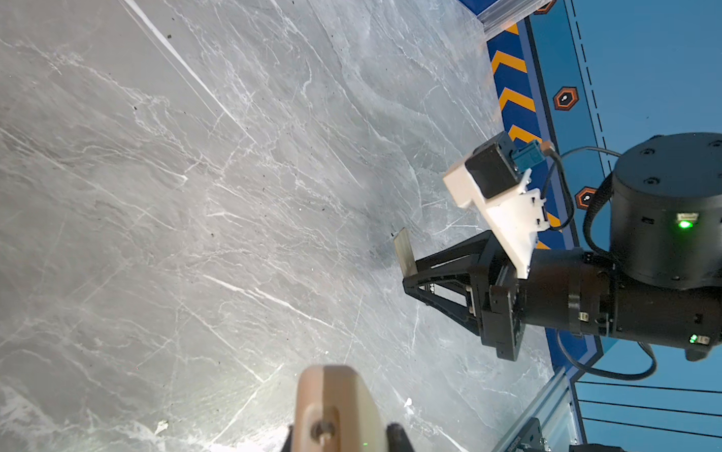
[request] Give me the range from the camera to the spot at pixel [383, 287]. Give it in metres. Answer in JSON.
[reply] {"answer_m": 0.370}
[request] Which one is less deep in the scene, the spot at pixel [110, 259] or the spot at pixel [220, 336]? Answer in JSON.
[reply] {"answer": "spot at pixel [110, 259]"}
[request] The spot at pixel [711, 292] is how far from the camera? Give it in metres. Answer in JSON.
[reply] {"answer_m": 0.203}
